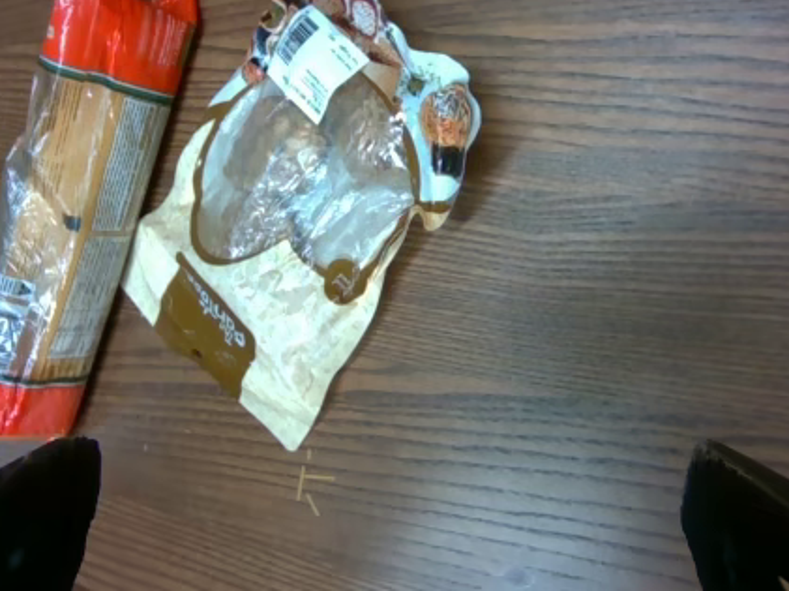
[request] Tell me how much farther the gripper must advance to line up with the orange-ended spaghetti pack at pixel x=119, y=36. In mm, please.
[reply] Roughly 244 mm ahead of the tips.
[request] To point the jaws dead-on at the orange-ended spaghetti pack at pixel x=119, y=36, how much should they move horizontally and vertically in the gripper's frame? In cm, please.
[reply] The gripper should go 13.4 cm left and 4.3 cm up.
